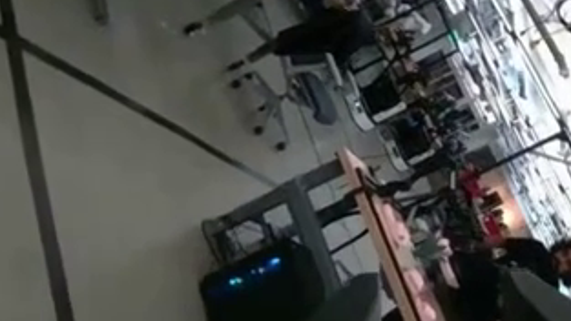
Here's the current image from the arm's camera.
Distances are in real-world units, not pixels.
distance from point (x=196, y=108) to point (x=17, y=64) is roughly 4 feet
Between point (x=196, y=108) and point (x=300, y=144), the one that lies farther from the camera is point (x=300, y=144).
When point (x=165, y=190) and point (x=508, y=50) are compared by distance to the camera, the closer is point (x=165, y=190).
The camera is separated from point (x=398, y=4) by 14 feet.
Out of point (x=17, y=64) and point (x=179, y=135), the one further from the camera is point (x=179, y=135).
